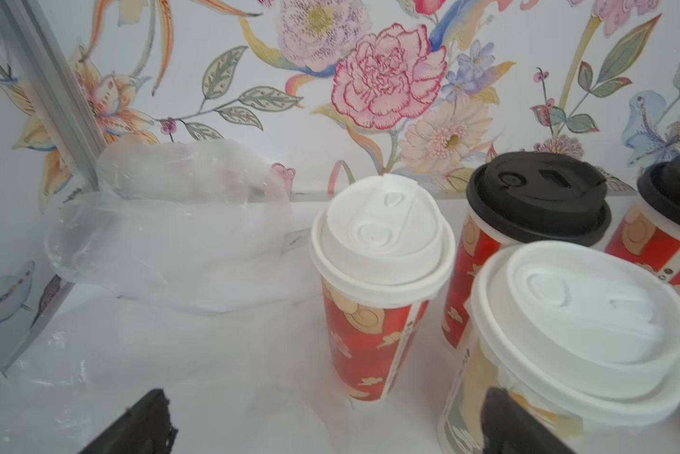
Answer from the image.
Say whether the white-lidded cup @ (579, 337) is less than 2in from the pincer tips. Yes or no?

no

